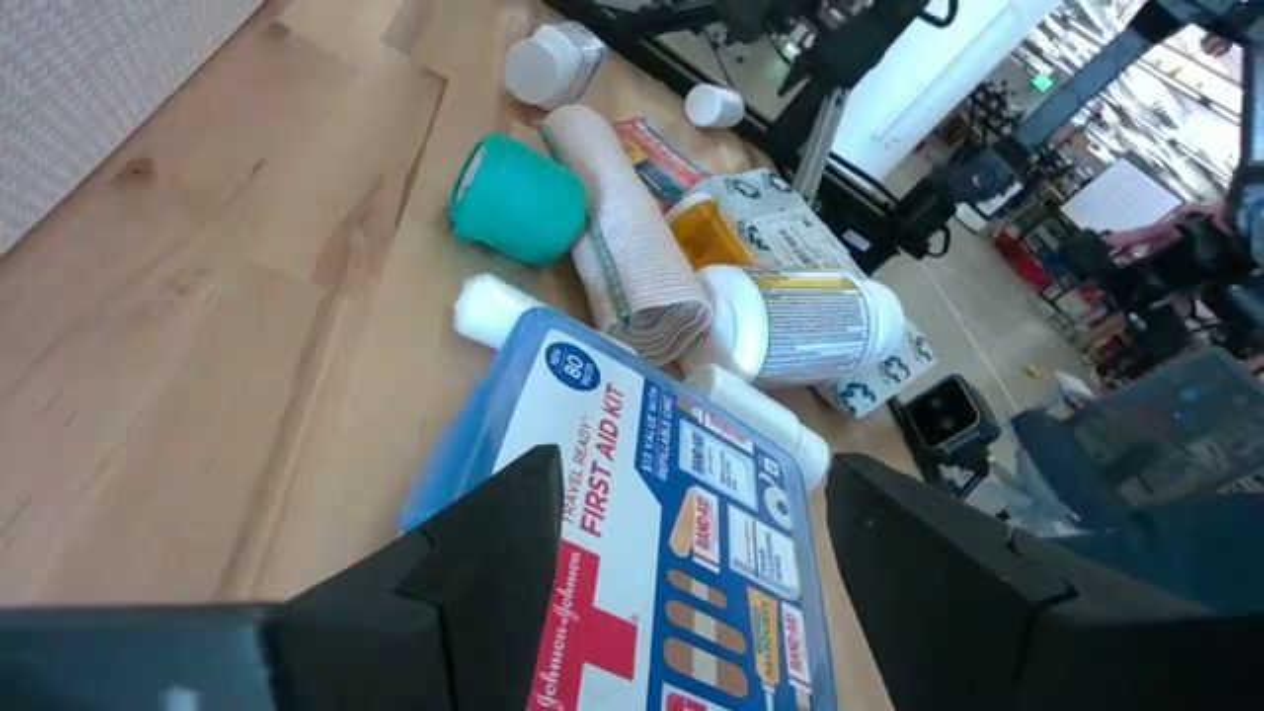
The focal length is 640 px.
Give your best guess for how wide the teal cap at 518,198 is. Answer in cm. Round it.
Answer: 7
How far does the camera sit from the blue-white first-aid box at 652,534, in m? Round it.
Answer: 0.20
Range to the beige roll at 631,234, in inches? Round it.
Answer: 14
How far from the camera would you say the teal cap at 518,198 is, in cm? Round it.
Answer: 33
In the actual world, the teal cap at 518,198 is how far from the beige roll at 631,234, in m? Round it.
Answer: 0.06
